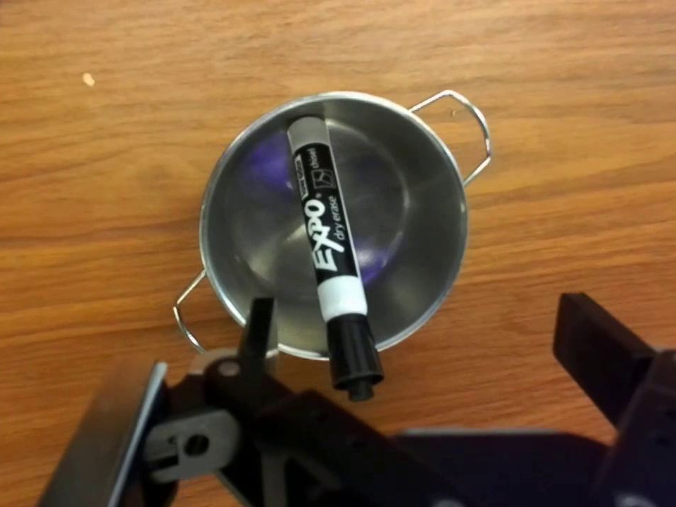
distance camera the spot at <226, 121>
(in inches) Answer in JSON.
=> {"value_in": 9.2}
what depth is the Expo dry-erase marker at <322, 211> at
(in inches) Answer in JSON.
=> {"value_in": 7.7}
the depth at the spot at <115, 168>? (in inches) Answer in JSON.
=> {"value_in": 9.1}
Depth of the spot at <627, 269> minus depth of the spot at <147, 124>? (in inches) Answer in JSON.
=> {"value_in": 1.8}
Depth reading at the spot at <490, 148>? (in inches) Answer in JSON.
=> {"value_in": 9.9}
Which is at a greater distance from the camera, the spot at <217, 193> or the spot at <393, 479>? Answer in JSON.
=> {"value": "spot at <217, 193>"}
what's the real distance the Expo dry-erase marker at <322, 211> to the spot at <217, 193>
(in inches) Answer in JSON.
=> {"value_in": 1.5}
what's the real distance the spot at <627, 269> to the spot at <490, 148>
(in inches) Answer in JSON.
=> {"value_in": 4.0}
